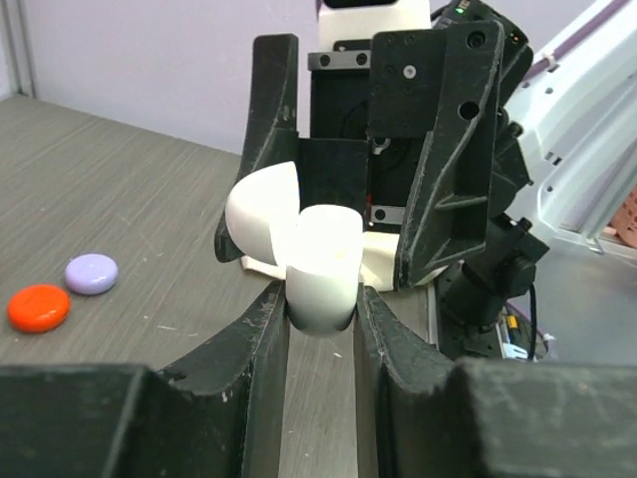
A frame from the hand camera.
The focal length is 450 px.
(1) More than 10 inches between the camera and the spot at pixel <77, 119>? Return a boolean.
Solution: True
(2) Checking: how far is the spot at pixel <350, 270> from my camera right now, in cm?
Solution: 11.6 centimetres.
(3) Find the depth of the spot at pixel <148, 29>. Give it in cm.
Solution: 69.9 centimetres.
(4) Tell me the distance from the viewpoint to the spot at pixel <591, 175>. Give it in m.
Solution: 0.408 metres.
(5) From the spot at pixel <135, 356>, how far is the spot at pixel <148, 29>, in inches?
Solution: 21.0 inches.
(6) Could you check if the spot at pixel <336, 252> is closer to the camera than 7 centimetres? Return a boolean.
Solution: False
